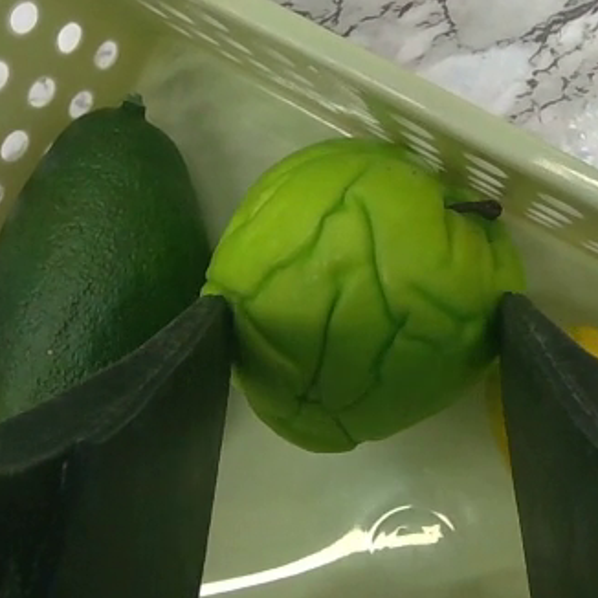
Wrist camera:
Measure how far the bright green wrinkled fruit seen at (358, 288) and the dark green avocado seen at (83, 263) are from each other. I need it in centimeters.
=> 6.8 cm
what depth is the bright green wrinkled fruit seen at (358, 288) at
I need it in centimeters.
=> 12.7 cm
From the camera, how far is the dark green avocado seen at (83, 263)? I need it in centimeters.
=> 15.6 cm
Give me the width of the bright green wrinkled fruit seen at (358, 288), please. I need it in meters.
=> 0.057 m
